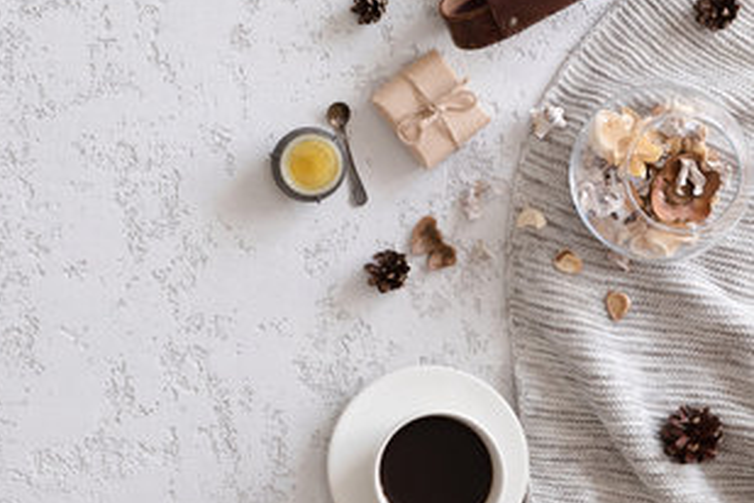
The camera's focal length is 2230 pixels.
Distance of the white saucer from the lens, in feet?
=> roughly 5.0ft
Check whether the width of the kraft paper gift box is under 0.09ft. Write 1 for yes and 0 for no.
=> 0
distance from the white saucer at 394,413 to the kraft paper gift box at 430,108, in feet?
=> roughly 0.7ft
